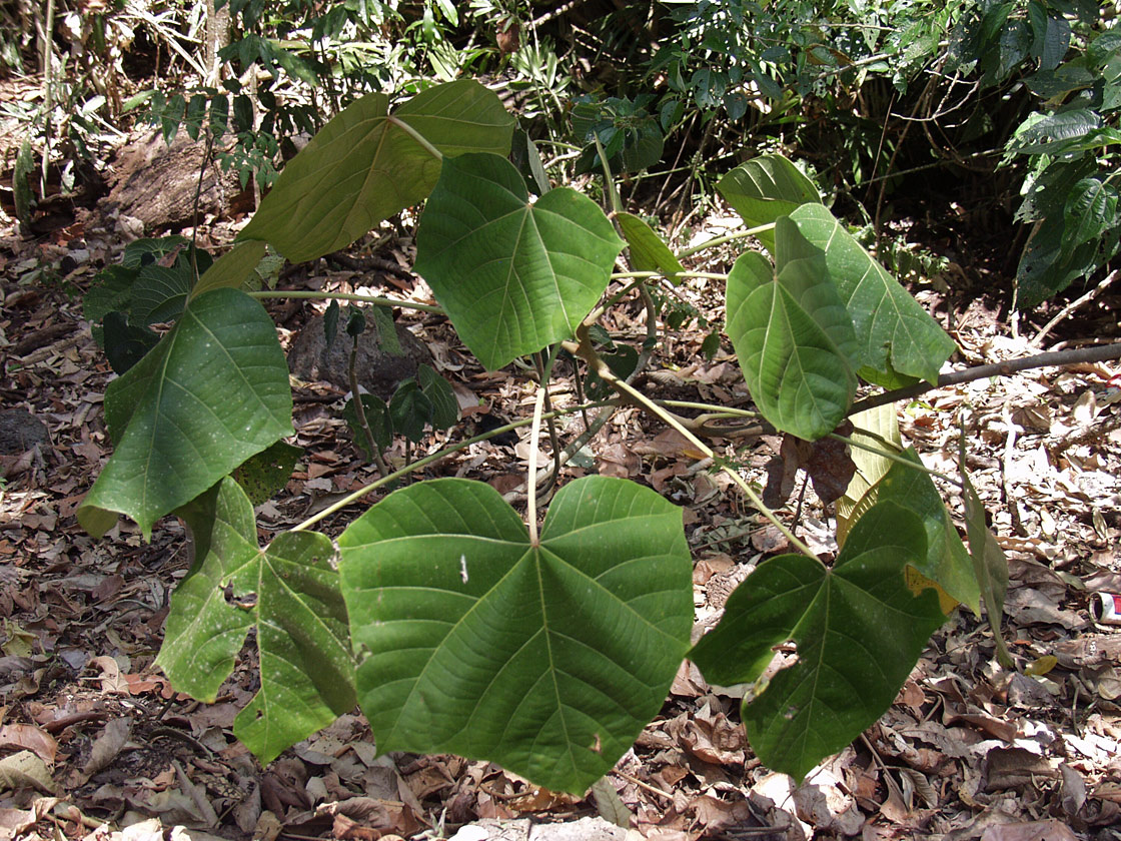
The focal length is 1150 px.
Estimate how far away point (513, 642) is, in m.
0.975
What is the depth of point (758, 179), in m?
1.352
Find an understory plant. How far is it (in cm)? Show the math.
Location: (603, 544)
Endpoints: (104, 402), (992, 544)
Size in the image = √((992 - 104)² + (544 - 402)²) = 899 px
True size ≈ 81.8 cm
Distance from the camera = focal length · true size / size in the image = 1150 · 81.8 / 899 = 104.6 cm
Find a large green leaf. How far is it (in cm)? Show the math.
Location: (516, 622)
Endpoints: (352, 622), (689, 625)
Size in the image = √((689 - 352)² + (625 - 622)²) = 337 px
True size ≈ 28.3 cm
Distance from the camera = focal length · true size / size in the image = 1150 · 28.3 / 337 = 96.6 cm
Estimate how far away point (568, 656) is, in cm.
97.6
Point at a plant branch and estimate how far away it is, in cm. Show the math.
Location: (430, 461)
Endpoints: (291, 529), (613, 400)
Size in the image = √((613 - 291)² + (529 - 400)²) = 347 px
True size ≈ 33.2 cm
Distance from the camera = focal length · true size / size in the image = 1150 · 33.2 / 347 = 110.0 cm
